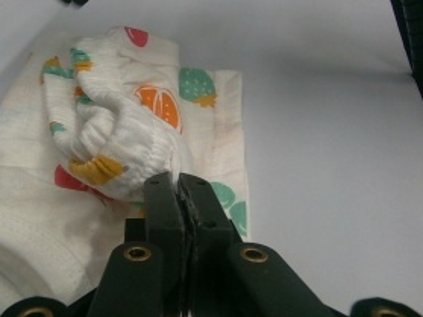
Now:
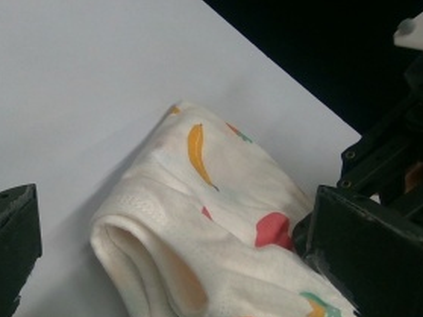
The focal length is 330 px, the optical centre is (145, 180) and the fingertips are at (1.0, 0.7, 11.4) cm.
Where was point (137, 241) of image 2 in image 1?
out of view
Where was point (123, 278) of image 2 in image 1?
out of view
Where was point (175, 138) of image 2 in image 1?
[19, 88]
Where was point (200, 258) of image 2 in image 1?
[41, 245]
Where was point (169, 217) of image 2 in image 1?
out of view
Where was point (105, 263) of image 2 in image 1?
out of view
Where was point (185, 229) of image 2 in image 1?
[22, 213]
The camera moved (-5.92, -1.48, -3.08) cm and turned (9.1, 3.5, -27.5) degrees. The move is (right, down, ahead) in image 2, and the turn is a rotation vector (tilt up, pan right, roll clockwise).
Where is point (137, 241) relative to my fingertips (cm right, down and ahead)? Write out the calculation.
Match in image 1: out of view, so can't triangulate
Estimated depth ≈ 13.4 cm
Right of the camera = (x - centre x) * depth / focal length = (137 - 145) * 13.4 / 330 = -0.3 cm
Down from the camera = (y - centre y) * depth / focal length = (241 - 180) * 13.4 / 330 = 2.5 cm
From the fingertips = (right, down, depth) - fingertips = (-0.3, 2.5, 13.4) - (1.0, 0.7, 11.4) = (-1.3, 1.8, 2.0) cm
Is that point where the fingertips would close? no
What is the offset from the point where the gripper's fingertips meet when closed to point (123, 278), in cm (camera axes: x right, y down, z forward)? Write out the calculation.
Match in image 1: out of view, so can't triangulate
Estimated depth ≈ 12.9 cm
Right of the camera = (x - centre x) * depth / focal length = (123 - 145) * 12.9 / 330 = -0.9 cm
Down from the camera = (y - centre y) * depth / focal length = (278 - 180) * 12.9 / 330 = 3.8 cm
From the fingertips = (right, down, depth) - fingertips = (-0.9, 3.8, 12.9) - (1.0, 0.7, 11.4) = (-1.9, 3.1, 1.5) cm
Is that point where the fingertips would close? no
